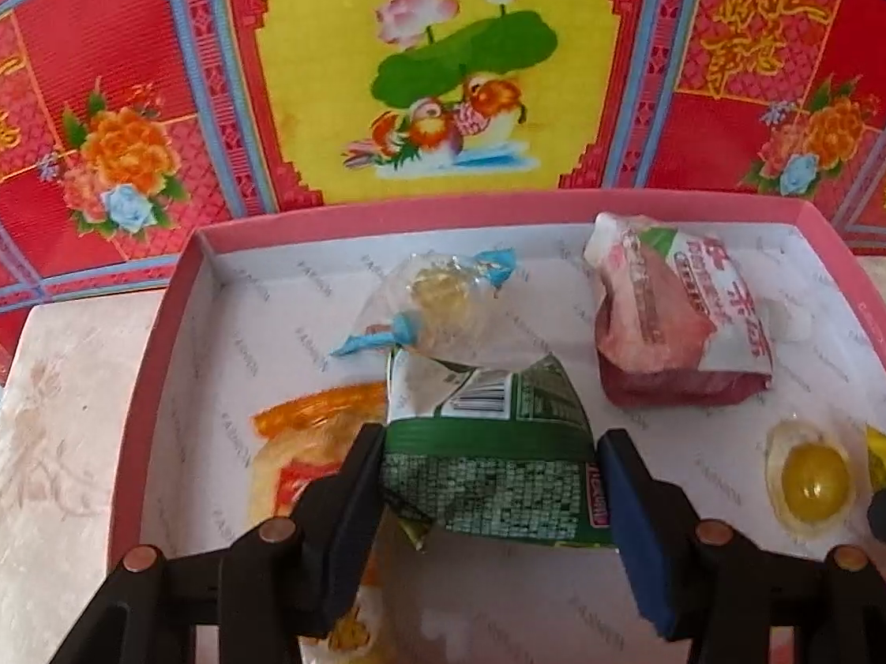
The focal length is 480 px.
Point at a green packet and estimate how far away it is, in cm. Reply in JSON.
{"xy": [487, 445], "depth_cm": 10.4}
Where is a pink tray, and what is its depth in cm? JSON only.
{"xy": [147, 405], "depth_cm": 12.3}
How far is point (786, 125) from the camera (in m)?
0.168
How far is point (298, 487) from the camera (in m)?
0.117
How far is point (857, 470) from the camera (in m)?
0.146
